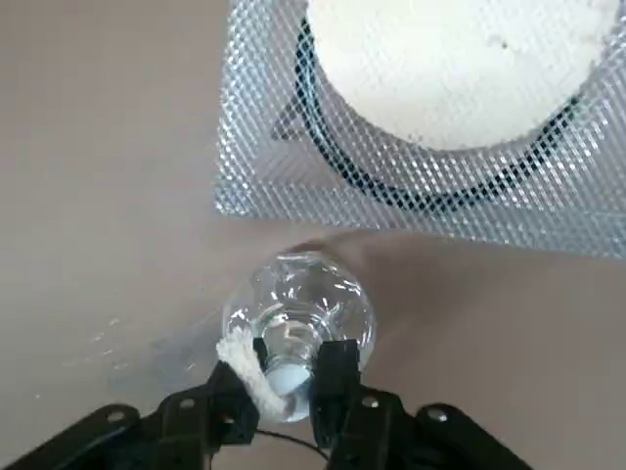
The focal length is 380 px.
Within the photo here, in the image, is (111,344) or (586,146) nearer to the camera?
(586,146)

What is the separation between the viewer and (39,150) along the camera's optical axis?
0.793ft

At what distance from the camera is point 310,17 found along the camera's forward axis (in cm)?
10.6

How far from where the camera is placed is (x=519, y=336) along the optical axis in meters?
0.248

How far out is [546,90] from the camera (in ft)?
0.344

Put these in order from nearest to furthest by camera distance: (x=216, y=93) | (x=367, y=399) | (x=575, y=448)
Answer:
(x=367, y=399) → (x=216, y=93) → (x=575, y=448)

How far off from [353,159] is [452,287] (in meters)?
0.163

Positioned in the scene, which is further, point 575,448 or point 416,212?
point 575,448

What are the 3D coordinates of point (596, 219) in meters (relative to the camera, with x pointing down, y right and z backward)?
(-0.005, 0.080, -0.107)

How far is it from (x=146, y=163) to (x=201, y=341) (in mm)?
123

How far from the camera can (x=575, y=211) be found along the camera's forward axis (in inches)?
4.24

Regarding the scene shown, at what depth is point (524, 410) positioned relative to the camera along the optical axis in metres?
0.255

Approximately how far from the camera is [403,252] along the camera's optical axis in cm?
24.3

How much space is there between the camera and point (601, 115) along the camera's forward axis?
0.106m

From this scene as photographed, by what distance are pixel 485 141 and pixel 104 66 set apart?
23.4 centimetres

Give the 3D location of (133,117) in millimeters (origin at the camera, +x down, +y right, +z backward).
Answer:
(-76, -115, -237)

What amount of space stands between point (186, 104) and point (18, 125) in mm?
111
